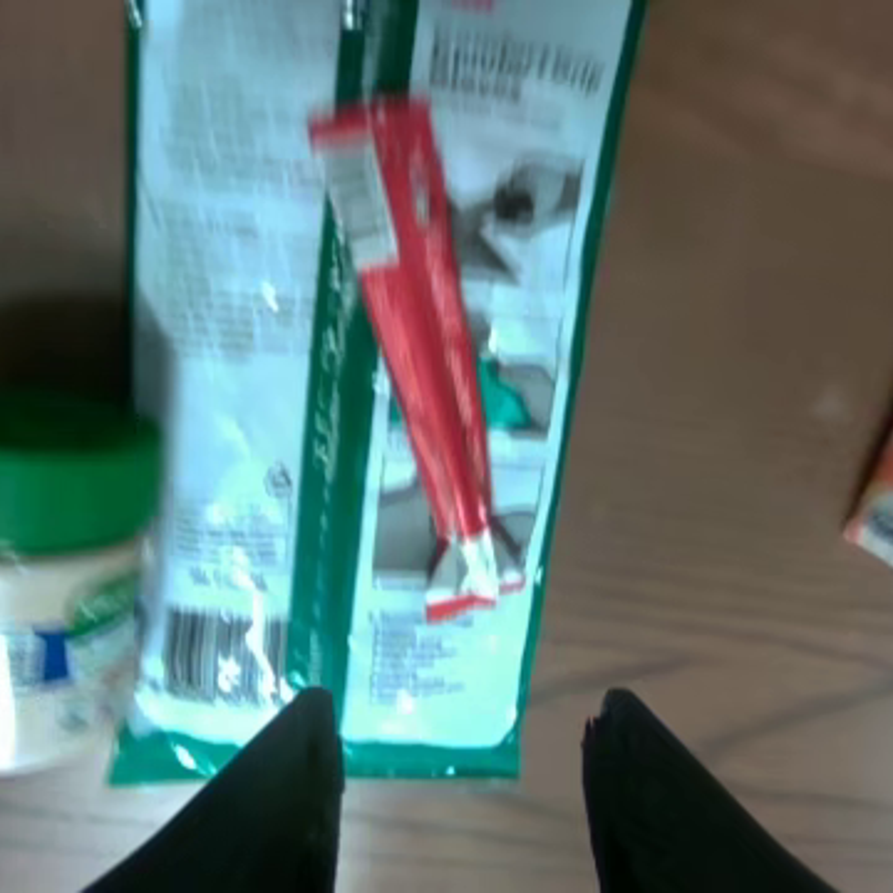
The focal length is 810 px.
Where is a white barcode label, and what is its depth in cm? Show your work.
Pixel: (348, 159)
Edge pixels: (345, 143), (374, 266)
Size in the image = √((374 - 345)² + (266 - 143)²) = 126 px
Physical size ≈ 3.3 cm
Depth = focal length · physical size / size in the image = 810 · 3.3 / 126 = 21.2 cm
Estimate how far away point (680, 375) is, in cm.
27.1
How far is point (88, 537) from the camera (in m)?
0.191
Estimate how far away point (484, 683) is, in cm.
27.0
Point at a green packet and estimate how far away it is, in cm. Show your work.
Pixel: (293, 542)
Edge pixels: (137, 385), (571, 397)
Size in the image = √((571 - 137)² + (397 - 385)²) = 434 px
Physical size ≈ 12.9 cm
Depth = focal length · physical size / size in the image = 810 · 12.9 / 434 = 24.1 cm
